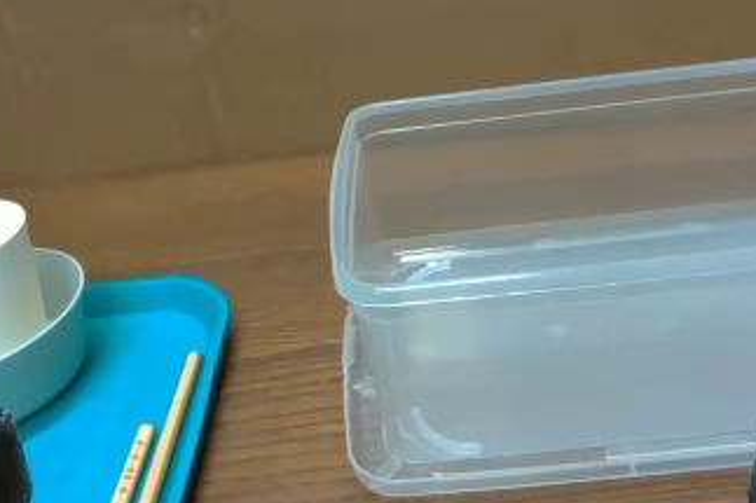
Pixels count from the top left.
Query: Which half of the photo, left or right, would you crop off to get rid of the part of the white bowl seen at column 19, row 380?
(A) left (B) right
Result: A
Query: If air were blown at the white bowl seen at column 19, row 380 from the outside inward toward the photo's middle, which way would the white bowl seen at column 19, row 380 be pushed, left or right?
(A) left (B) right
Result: B
